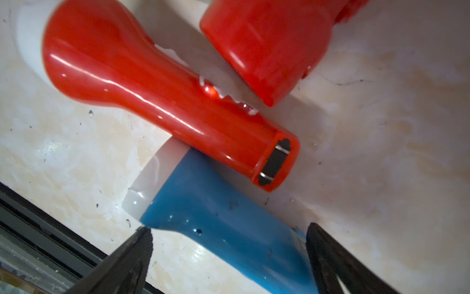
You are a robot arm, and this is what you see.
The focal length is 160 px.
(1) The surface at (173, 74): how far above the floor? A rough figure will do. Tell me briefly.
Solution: It's 4 cm up.
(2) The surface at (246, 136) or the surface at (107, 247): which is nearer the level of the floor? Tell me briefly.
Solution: The surface at (107, 247) is lower.
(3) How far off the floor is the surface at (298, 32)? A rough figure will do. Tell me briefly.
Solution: It's 4 cm up.
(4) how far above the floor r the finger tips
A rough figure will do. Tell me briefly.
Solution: The tips are 3 cm up.
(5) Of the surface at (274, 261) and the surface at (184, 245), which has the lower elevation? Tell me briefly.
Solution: It's the surface at (184, 245).
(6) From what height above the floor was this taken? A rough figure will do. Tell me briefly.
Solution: The camera is at 10 cm.
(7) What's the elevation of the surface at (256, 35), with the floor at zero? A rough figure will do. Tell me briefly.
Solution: Its height is 4 cm.
